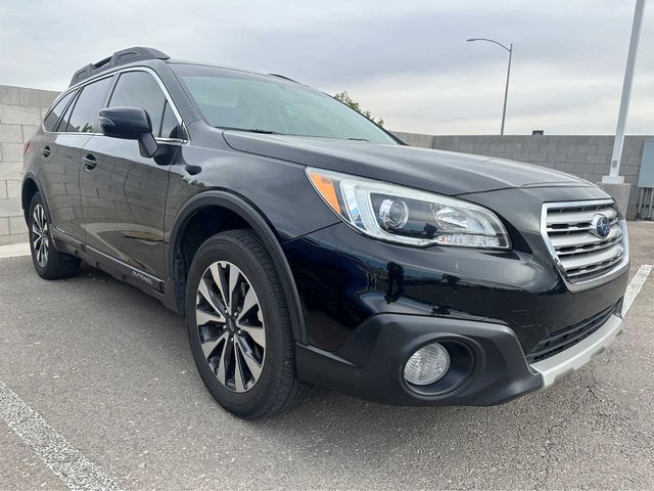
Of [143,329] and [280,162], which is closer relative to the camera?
[280,162]

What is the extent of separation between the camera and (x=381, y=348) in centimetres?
170

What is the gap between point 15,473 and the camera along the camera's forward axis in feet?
6.14

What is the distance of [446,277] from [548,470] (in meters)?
0.98

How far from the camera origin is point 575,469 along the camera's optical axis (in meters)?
1.99

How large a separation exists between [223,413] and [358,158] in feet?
4.45

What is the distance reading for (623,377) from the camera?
9.25 ft

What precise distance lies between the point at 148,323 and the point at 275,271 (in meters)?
1.91

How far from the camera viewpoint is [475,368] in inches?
69.3

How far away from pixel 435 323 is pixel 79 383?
6.49 feet

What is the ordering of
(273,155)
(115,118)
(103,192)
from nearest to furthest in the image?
(273,155), (115,118), (103,192)

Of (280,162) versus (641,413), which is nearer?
(280,162)

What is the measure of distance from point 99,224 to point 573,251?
9.35 ft

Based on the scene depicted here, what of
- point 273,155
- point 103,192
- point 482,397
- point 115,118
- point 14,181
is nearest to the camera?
point 482,397

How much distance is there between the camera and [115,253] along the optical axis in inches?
125

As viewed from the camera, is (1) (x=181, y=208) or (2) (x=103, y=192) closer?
(1) (x=181, y=208)

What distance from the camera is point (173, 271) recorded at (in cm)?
260

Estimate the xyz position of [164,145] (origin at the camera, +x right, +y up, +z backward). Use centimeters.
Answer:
(-87, 53, -262)

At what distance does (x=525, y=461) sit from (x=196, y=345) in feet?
5.24

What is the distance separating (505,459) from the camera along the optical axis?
2.05m

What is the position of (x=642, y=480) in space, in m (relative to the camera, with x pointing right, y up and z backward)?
(1.24, -0.93, -1.93)

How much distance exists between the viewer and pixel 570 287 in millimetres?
1866

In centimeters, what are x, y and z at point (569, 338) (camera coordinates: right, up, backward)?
(99, -38, -200)
